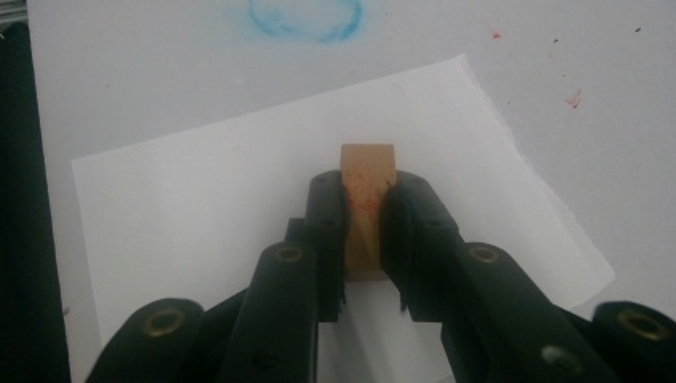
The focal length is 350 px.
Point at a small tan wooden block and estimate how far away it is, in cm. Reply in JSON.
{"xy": [367, 187], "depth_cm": 9.4}
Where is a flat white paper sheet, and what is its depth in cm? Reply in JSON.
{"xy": [198, 216], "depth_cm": 10.9}
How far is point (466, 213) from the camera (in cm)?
11.8
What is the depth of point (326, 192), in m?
0.089
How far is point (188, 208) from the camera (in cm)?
11.0
